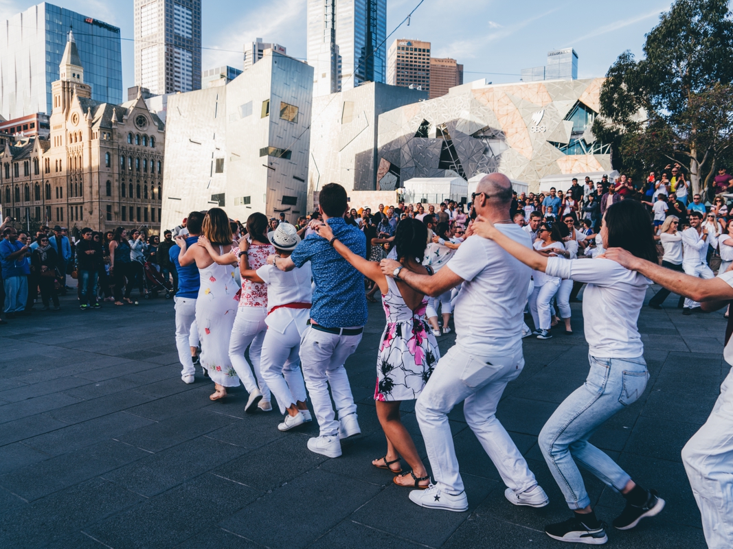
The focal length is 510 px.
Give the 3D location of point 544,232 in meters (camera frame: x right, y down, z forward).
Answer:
(2.88, -0.68, 8.15)

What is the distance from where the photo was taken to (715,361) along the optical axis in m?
6.09

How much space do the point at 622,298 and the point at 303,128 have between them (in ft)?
92.4

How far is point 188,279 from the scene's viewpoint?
5.67 m

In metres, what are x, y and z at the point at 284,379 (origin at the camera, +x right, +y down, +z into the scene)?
(-0.67, 0.87, 4.21)

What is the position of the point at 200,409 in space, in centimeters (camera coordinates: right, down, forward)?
(-155, 126, 480)

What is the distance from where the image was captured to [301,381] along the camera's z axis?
435cm

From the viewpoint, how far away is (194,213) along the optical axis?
534cm

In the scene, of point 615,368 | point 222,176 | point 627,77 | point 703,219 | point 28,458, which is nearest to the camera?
point 615,368

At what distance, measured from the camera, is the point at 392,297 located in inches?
125

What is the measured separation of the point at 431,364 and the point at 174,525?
1724mm

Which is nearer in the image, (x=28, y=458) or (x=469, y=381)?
(x=469, y=381)

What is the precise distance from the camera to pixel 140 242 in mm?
14603

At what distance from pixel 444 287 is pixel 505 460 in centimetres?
104

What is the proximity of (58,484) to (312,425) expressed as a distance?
1833 millimetres

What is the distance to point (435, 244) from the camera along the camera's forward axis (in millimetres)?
8934

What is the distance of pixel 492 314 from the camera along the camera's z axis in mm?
2662

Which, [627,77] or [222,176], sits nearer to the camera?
[627,77]

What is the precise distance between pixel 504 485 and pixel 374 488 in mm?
821

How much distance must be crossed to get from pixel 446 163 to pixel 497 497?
124 feet

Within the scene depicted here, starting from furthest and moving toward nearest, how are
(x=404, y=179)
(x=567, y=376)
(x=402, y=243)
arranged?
(x=404, y=179), (x=567, y=376), (x=402, y=243)

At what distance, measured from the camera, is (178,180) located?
3328 centimetres

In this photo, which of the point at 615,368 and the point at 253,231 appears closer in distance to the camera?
the point at 615,368
